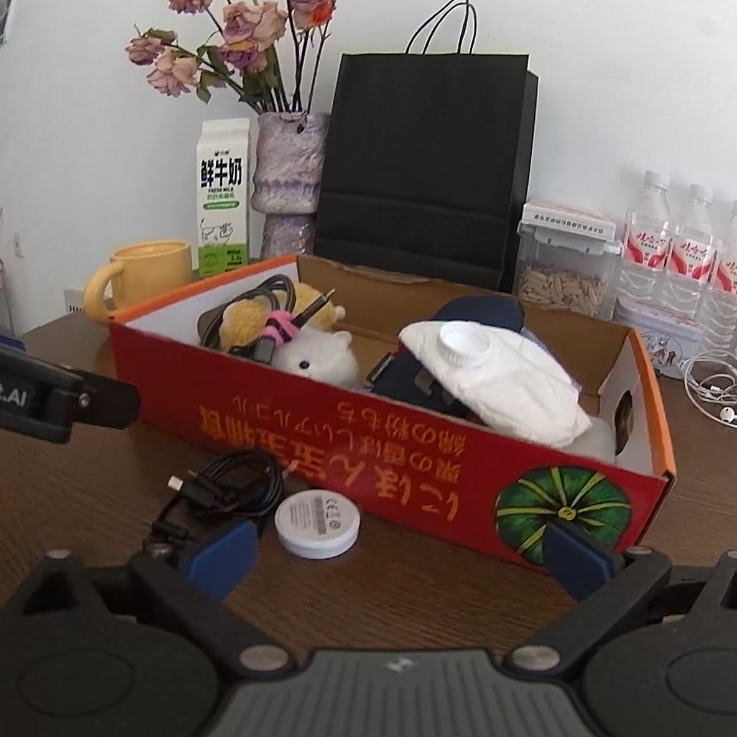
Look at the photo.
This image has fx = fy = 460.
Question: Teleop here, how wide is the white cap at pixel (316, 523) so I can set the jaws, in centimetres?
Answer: 4.1 centimetres

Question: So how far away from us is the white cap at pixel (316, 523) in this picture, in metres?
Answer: 0.212 metres

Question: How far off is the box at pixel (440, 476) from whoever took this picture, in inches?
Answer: 8.0 inches

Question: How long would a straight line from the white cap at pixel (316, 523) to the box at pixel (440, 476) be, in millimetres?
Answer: 63 millimetres

